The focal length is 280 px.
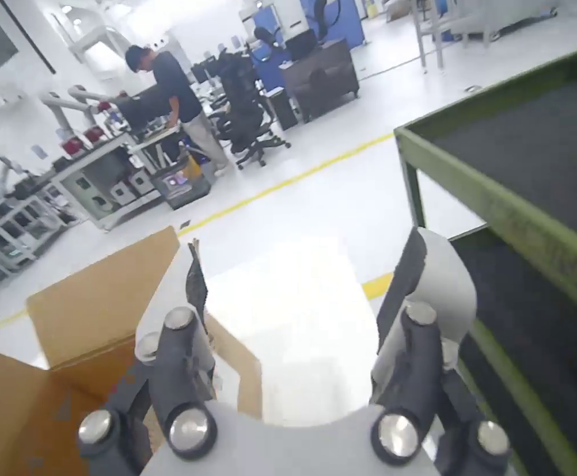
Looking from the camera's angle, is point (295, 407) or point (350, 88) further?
point (350, 88)

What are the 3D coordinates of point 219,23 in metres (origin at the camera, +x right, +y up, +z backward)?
(-1.060, 3.222, -4.178)

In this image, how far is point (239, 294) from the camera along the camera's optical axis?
62.1 centimetres

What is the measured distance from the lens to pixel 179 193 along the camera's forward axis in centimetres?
298.8

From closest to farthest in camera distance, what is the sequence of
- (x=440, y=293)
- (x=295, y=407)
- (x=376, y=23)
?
(x=440, y=293)
(x=295, y=407)
(x=376, y=23)

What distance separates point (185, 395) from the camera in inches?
2.57

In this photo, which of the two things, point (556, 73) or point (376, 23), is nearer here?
point (556, 73)

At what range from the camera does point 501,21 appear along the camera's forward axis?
2.56m

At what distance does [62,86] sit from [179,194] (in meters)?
3.38

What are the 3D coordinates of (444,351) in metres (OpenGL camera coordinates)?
(0.046, -0.034, -0.078)

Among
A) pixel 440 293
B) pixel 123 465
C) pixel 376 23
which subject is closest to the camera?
pixel 123 465

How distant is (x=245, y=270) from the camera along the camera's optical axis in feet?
2.25

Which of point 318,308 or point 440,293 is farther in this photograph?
point 318,308

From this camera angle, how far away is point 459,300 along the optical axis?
3.19 inches

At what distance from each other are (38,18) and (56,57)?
1.837ft

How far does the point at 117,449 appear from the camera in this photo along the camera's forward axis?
6.2cm

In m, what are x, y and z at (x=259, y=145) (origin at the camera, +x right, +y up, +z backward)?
(-0.340, 0.964, -2.998)

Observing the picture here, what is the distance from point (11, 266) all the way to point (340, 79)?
16.905 ft

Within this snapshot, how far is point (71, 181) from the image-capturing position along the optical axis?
3308 millimetres

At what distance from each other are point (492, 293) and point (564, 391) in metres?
0.19

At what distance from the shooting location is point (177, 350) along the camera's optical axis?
0.08 m

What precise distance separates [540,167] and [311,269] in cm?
40.7

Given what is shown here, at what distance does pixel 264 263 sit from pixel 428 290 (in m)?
0.60
